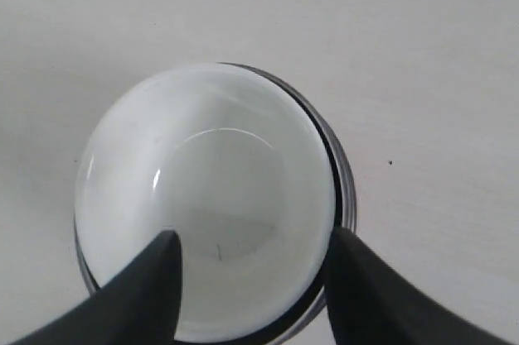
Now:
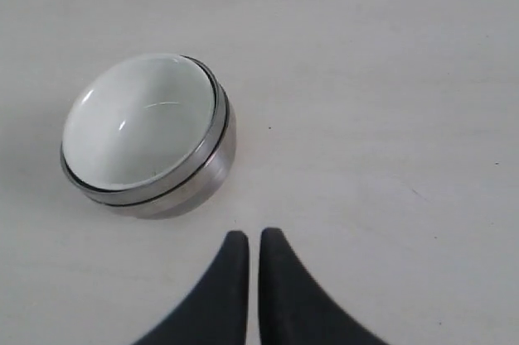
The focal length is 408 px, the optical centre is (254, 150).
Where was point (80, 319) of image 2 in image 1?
out of view
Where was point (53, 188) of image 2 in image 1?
[70, 197]
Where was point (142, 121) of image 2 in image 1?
[189, 143]
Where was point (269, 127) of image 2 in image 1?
[388, 160]
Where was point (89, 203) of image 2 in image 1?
hidden
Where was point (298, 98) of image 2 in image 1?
[440, 112]
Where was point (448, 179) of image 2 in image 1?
out of view
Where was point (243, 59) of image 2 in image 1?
[339, 8]
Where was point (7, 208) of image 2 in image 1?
[14, 215]
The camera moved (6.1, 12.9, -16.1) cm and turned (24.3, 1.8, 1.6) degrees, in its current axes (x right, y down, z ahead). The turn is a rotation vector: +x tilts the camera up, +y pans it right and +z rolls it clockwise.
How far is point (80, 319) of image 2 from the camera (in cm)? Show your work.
In image 1: out of view, so can't triangulate
Depth by eye: about 33.3 cm
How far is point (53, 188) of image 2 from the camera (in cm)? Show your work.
In image 1: (70, 197)
Lens distortion: small
Without the rotation = (70, 197) rotated by (-24.3, -1.8, -1.6) degrees = (27, 403)
Disparity in y = 403 - 188 = 215 px
Pixels from centre = 403 - 150 = 253 px
Depth = (focal length * move down - pixels from centre * move ahead) / disparity = (408 * 12.9 - 253 * (-16.1)) / 215 = (5263.2 - (-4073.3)) / 215 = 9336.5 / 215 = 43.4 cm
